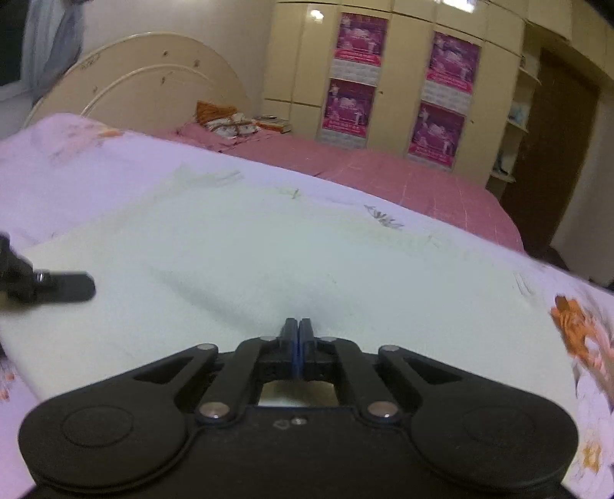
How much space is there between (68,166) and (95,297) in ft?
1.037

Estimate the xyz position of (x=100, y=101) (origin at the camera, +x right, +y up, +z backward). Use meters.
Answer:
(-0.908, 0.730, -0.920)

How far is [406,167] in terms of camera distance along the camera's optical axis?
1.536 meters

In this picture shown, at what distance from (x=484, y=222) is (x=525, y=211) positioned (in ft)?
6.450

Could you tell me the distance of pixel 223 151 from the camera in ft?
4.654

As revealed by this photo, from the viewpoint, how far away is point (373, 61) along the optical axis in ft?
5.892

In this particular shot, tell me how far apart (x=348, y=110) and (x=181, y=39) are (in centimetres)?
142.1

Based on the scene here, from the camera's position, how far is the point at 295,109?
87.43 inches

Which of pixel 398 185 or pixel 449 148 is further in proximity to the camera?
pixel 449 148

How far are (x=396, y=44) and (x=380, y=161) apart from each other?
45.70 inches

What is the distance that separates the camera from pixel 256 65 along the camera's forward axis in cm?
194.9

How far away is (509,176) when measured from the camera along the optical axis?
204.4cm

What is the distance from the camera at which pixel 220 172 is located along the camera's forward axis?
312 mm

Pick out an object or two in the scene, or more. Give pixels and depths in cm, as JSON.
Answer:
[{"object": "curved headboard", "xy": [154, 80], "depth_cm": 115.1}, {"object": "cream cloth", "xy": [268, 246], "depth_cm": 19.2}, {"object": "floral bedsheet", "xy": [96, 180], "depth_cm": 27.3}]

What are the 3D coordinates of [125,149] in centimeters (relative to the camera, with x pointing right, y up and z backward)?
(-26.3, 17.0, -35.3)

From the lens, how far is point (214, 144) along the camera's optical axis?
57.10 inches

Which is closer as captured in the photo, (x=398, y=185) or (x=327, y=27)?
(x=398, y=185)

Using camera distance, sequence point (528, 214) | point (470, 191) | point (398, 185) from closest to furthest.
point (398, 185) → point (470, 191) → point (528, 214)
